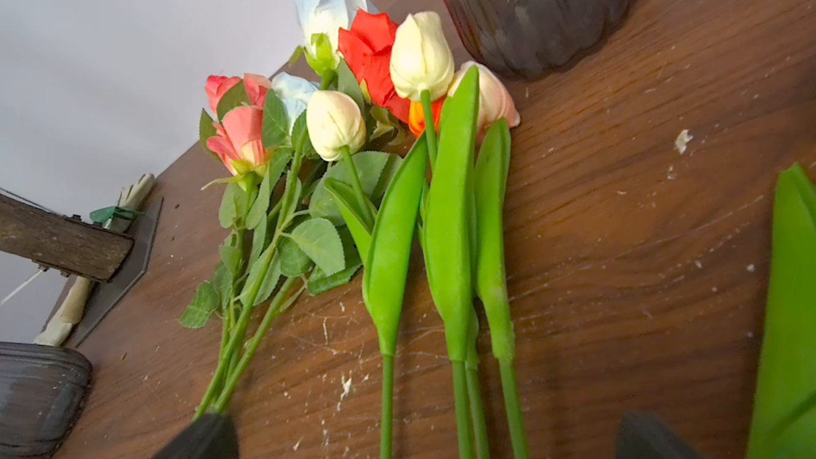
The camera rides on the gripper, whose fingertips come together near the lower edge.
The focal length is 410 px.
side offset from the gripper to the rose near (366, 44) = Left by 3.3 cm.
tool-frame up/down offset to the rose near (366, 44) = Up by 5.2 cm.
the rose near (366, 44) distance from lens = 27.6 cm.
